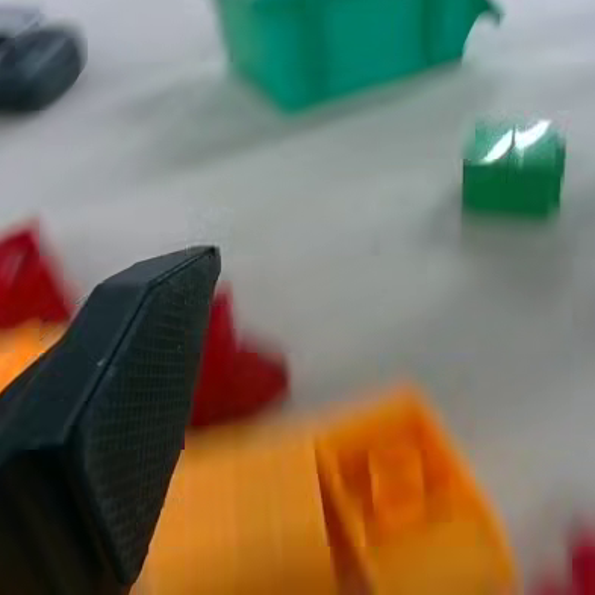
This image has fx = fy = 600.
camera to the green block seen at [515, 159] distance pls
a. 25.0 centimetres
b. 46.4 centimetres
a
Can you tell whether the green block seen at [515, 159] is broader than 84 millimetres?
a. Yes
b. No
b
